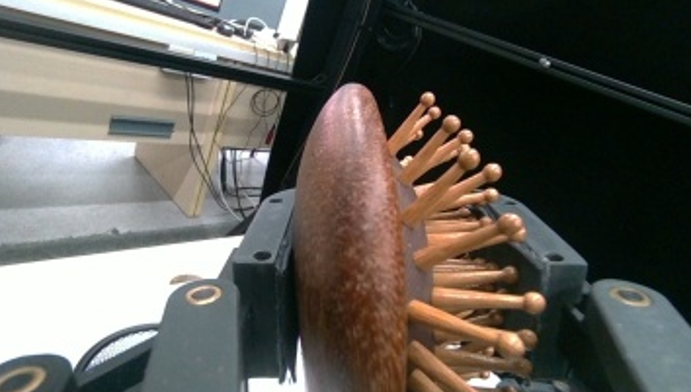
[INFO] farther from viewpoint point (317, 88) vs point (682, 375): Point (317, 88)
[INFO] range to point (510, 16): 117.7 cm
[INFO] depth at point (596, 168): 106.7 cm
